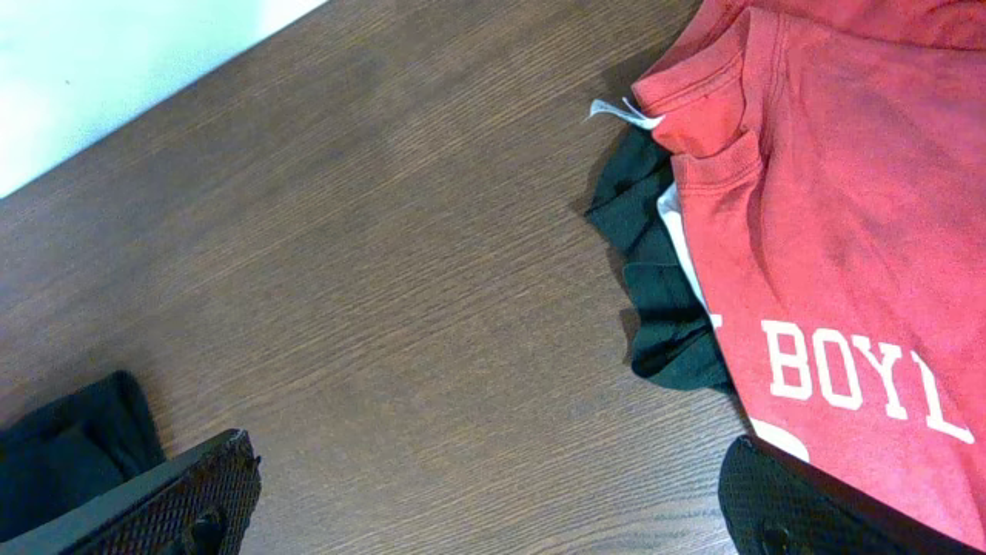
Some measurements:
Which side, left or right, should the arm veer to deliberately nudge the T-shirt at pixel column 820, row 130? Answer: Right.
Left or right: which direction should I push the T-shirt at pixel column 820, row 130 to close its gap with the photo's centre line? Answer: Left.
